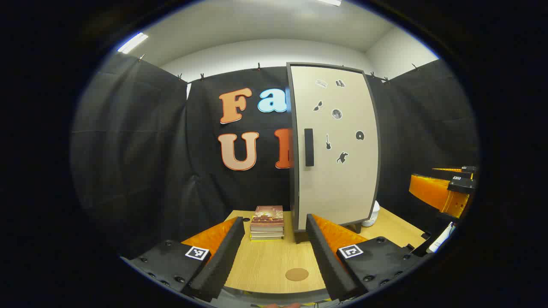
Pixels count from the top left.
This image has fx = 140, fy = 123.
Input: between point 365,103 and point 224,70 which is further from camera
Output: Point 224,70 is the farther one.
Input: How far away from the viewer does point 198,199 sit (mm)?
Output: Depth: 995 mm.
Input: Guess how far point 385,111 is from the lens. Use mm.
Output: It's roughly 960 mm from the lens.
